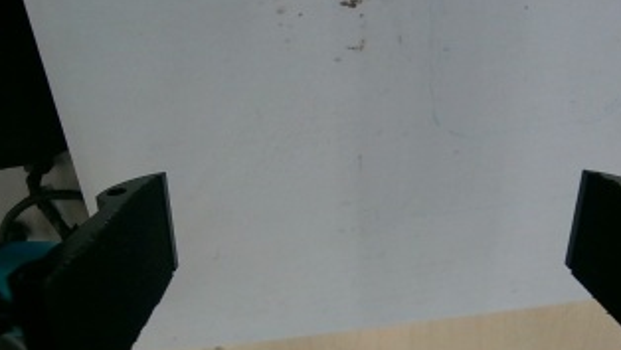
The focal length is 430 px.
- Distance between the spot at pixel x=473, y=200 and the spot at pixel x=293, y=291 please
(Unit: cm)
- 19.3 centimetres
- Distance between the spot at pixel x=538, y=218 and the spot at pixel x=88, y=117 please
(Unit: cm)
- 41.3 centimetres
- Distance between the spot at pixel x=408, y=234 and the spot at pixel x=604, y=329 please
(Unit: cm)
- 28.7 centimetres
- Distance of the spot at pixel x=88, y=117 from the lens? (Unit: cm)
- 34.5 centimetres
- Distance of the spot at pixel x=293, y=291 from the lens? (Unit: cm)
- 42.3 centimetres
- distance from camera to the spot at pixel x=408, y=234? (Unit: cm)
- 40.7 centimetres
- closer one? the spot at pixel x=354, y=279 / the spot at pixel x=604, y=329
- The spot at pixel x=354, y=279
